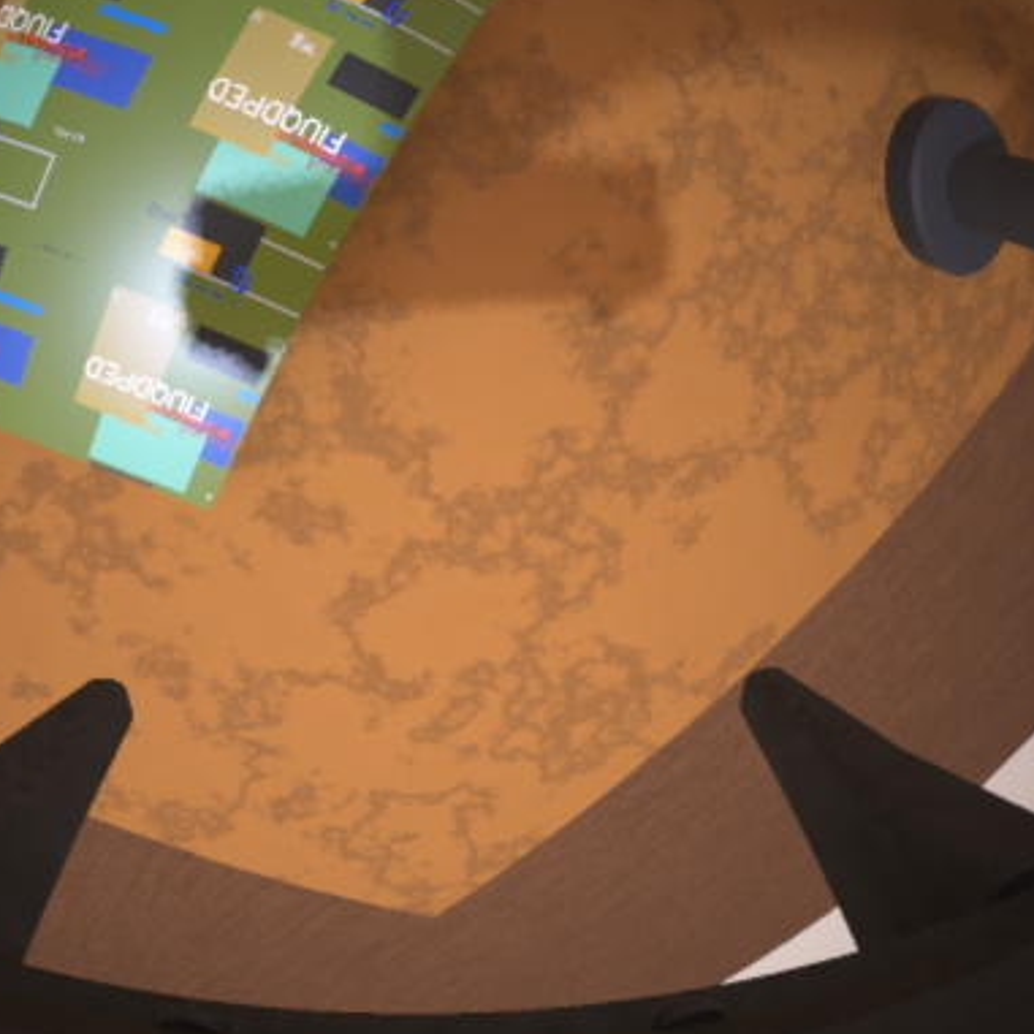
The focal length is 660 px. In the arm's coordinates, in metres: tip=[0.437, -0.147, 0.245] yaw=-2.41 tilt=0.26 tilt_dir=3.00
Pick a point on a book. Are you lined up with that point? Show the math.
Book: pixel (164, 177)
Spot straight below the gripper: (355, 383)
Error right in the image ~ -0.055 m
Error up in the image ~ 0.082 m
Image right, in the arm's axes = (cos(yaw), sin(yaw)) = (cos(-2.41), sin(-2.41)) = (-0.744, -0.668)
Image up, in the arm's axes = (-sin(yaw), cos(yaw)) = (0.668, -0.744)
Move = error right * image right + error up * image up = -0.055 * (-0.744, -0.668) + 0.082 * (0.668, -0.744) = (0.096, -0.024) m
New position = tip + move = (0.437, -0.147) + (0.096, -0.024) = (0.533, -0.171) m
Distance to move = sqrt(0.096**2 + (-0.024)**2) = 0.099 m
Lined up (within 0.02 m)? 0.099 >= 0.02, so no
